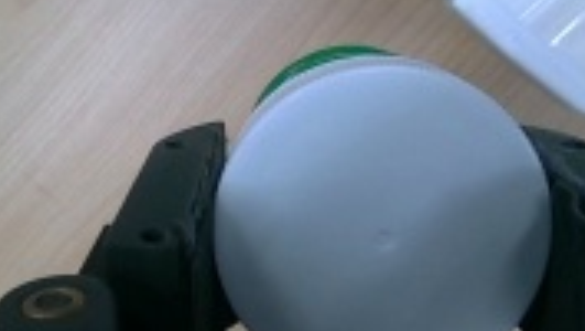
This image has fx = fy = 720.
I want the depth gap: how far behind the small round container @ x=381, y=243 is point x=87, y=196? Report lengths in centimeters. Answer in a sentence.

From the viewpoint, point x=87, y=196 is farther than the small round container @ x=381, y=243 by approximately 22.3 cm.

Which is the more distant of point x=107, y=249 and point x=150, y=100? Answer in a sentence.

Measured from the camera, the farther of point x=107, y=249 and point x=150, y=100 is point x=150, y=100.

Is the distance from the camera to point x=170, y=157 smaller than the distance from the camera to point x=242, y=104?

Yes.

